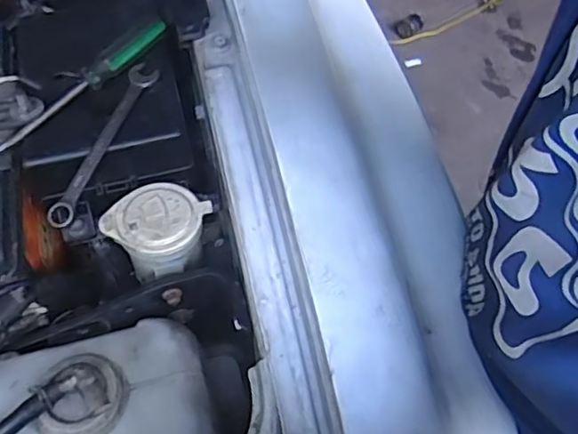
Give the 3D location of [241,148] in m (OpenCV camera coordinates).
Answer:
(-0.034, -0.049, 0.438)

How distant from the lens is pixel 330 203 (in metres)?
0.398

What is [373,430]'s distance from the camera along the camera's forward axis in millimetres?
340

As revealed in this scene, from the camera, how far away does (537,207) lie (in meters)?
0.335

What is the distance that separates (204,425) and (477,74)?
1.837 m

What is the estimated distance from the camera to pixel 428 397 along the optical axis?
35.9 cm

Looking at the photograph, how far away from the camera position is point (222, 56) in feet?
1.564

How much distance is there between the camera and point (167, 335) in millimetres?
418

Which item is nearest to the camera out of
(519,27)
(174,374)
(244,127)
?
(174,374)

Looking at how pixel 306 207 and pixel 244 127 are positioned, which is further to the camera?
pixel 244 127

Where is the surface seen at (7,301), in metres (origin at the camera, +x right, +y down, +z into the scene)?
(-0.192, 0.057, 0.417)

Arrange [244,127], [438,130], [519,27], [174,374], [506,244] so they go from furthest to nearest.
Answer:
[519,27] → [438,130] → [244,127] → [174,374] → [506,244]

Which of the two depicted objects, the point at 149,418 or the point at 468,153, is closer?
the point at 149,418

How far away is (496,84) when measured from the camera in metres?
1.941

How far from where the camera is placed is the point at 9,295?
1.371 feet

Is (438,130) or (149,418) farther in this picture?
(438,130)

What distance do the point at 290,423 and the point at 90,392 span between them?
12.2 centimetres

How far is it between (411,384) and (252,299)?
112 mm

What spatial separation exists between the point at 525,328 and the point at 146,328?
0.799 feet

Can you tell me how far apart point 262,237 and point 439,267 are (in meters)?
0.137

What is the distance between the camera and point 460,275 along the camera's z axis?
449mm

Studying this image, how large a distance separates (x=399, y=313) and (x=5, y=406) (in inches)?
10.14

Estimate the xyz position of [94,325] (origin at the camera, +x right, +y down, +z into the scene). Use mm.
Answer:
(-138, 77, 436)
